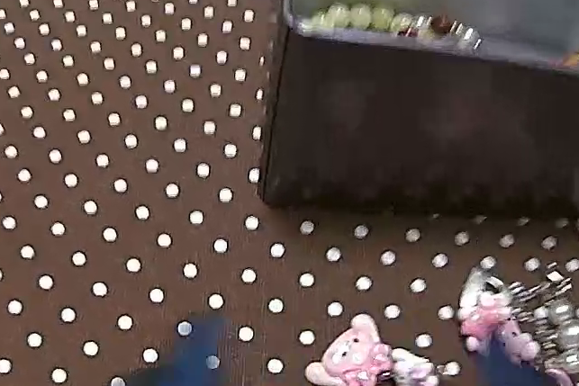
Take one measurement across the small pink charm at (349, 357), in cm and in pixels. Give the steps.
Physical size ~ 1.6 cm
Opposite edges: (332, 342), (376, 383)
Apparent size = sqrt((376 - 332)**2 + (383 - 342)**2) = 60 px
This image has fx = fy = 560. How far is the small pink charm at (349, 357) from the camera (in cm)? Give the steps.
Distance from the camera = focal length * physical size / apparent size = 560 * 1.6 / 60 = 14.9 cm
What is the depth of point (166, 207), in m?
0.160
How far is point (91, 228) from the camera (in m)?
0.150
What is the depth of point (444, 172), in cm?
16.2
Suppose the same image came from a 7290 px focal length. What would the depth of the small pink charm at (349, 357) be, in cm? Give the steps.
Distance from the camera = focal length * physical size / apparent size = 7290 * 1.6 / 60 = 194.4 cm
